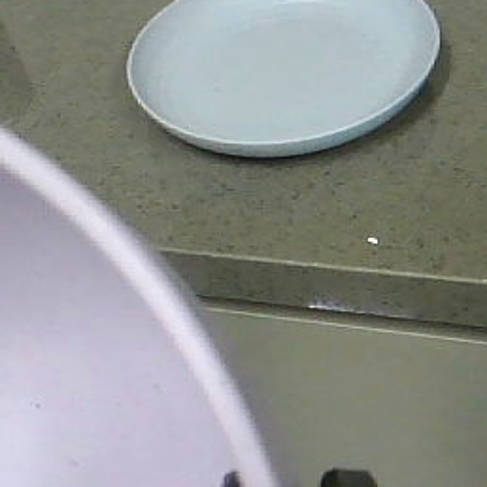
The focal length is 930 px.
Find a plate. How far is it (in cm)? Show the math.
Position in the image: (284, 61)
Edges: (129, 60), (433, 60)
Size in pixels = 433 - 129 = 304 px
Real size ≈ 21.8 cm
Distance = focal length * real size / size in pixels = 930 * 21.8 / 304 = 66.7 cm
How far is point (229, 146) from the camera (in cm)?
60.6
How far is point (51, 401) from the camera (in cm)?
14.9
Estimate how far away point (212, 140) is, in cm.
60.7
